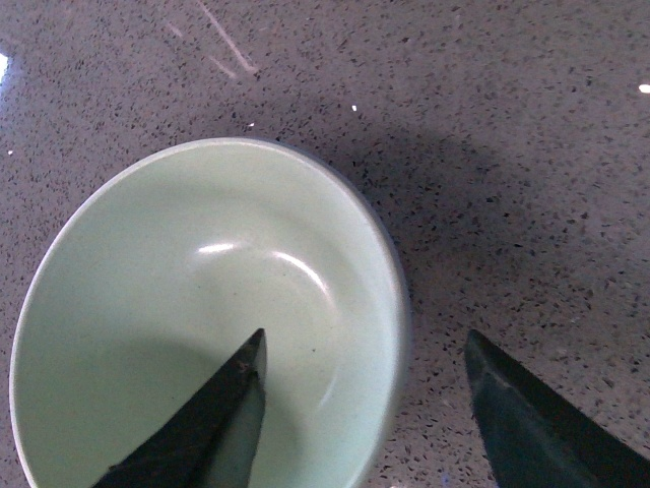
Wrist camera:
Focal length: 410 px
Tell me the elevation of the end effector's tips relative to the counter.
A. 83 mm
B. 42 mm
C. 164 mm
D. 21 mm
A
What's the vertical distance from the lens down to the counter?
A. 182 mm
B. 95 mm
A
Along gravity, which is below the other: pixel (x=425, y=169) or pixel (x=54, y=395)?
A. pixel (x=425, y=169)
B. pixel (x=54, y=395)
A
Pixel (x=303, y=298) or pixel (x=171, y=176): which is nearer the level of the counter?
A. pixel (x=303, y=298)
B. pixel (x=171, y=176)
A
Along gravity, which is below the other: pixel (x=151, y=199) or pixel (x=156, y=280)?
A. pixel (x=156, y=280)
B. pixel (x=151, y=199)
A
